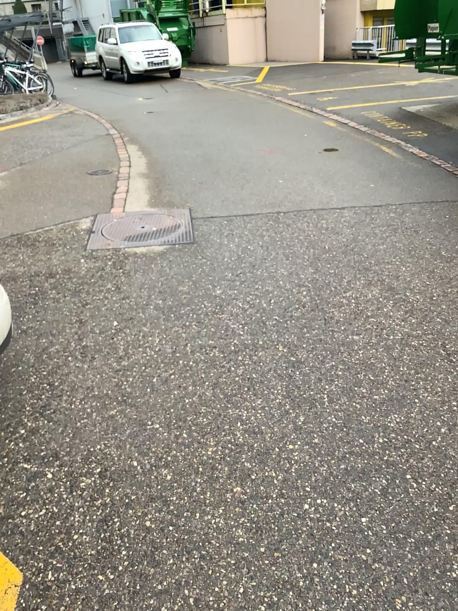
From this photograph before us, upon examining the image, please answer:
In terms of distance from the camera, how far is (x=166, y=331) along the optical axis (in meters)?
2.85

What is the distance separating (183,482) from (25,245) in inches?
109

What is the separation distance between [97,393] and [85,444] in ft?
1.08

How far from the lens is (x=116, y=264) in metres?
3.64

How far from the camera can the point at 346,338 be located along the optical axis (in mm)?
2731

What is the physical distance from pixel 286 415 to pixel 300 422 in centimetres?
7

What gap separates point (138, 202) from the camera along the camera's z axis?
189 inches

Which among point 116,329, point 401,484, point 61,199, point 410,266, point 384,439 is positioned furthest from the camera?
point 61,199

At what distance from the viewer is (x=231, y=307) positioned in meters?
3.06

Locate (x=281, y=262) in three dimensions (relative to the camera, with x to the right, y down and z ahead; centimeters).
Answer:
(37, -31, 360)

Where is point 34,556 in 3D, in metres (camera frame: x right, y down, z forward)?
(-0.63, 0.81, 1.67)

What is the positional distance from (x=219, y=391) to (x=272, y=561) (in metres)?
0.87

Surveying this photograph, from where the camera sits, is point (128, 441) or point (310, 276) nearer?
point (128, 441)

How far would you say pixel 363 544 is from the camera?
167cm

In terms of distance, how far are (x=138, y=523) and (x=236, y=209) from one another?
3263 mm

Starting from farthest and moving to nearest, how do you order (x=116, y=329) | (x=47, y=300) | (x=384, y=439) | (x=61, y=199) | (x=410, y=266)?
(x=61, y=199), (x=410, y=266), (x=47, y=300), (x=116, y=329), (x=384, y=439)

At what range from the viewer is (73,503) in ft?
6.04

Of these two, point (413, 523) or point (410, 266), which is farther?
point (410, 266)

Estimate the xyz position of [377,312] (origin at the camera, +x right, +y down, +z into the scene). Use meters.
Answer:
(0.86, 0.04, 2.96)

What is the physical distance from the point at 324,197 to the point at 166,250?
173 cm

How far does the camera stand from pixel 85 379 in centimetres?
249

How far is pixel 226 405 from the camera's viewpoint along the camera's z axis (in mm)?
2289

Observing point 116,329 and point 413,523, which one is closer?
point 413,523
